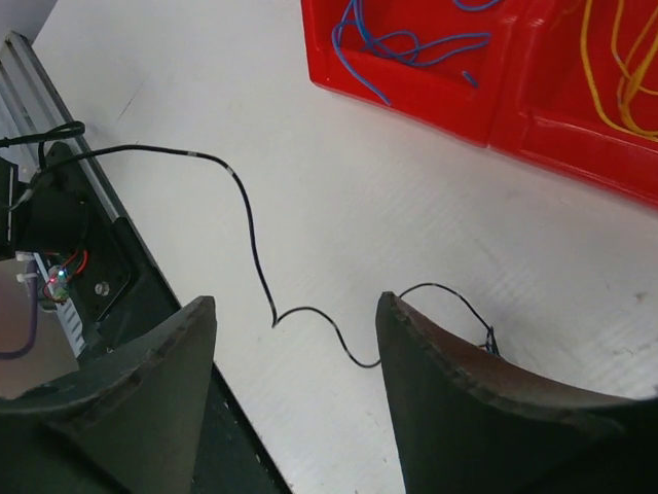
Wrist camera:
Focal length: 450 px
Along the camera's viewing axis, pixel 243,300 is 32.9cm out.
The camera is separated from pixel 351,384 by 28.4cm.
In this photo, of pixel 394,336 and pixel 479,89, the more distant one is pixel 479,89.
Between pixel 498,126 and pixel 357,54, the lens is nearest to pixel 498,126.
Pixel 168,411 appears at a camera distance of 9.1cm.
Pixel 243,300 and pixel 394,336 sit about 22.3cm from each other.
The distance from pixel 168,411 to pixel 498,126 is 19.6cm.
